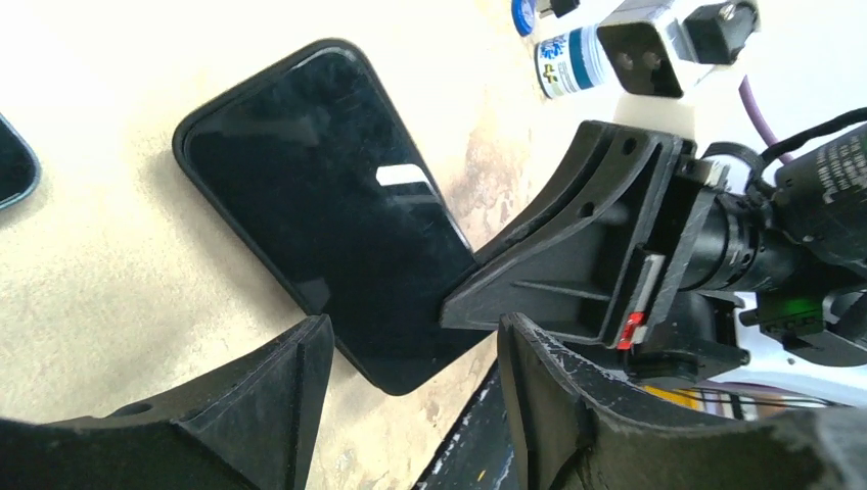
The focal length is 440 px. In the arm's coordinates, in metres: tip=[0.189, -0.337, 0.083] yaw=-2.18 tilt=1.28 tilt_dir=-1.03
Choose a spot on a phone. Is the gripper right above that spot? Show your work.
Phone: pixel (297, 152)
Where the gripper would land: (278, 328)
Offset right in the picture ≈ -0.030 m (measured in the arm's xy plane; from this camera angle, the point appears right of the landing spot)
Offset up in the picture ≈ 0.059 m
Picture right, in the arm's axes = (cos(yaw), sin(yaw)) = (cos(-2.18), sin(-2.18)) = (-0.572, -0.820)
Picture up, in the arm's axes = (-sin(yaw), cos(yaw)) = (0.820, -0.572)
Move = offset right × picture right + offset up × picture up = -0.030 × (-0.572, -0.820) + 0.059 × (0.820, -0.572) = (0.066, -0.009) m
Goal = tip + move = (0.189, -0.337) + (0.066, -0.009) = (0.255, -0.346) m
Length of the move = √(0.066² + (-0.009)²) = 0.067 m
Lined up (within 0.02 m)? 0.067 ≥ 0.02, so no
